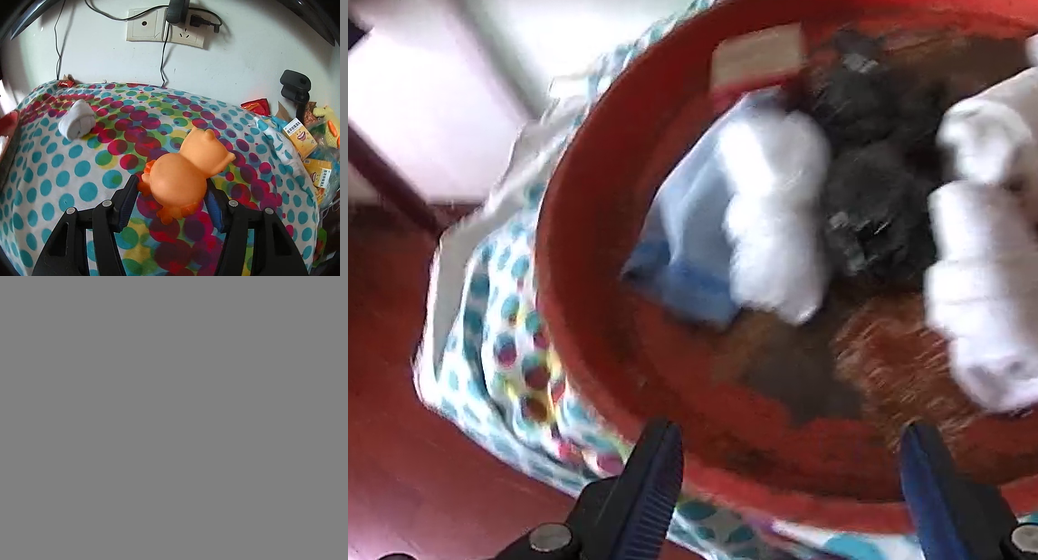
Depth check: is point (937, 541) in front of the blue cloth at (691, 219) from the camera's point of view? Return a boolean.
True
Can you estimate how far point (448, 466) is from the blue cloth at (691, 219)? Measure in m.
1.065
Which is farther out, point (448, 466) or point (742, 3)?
point (448, 466)
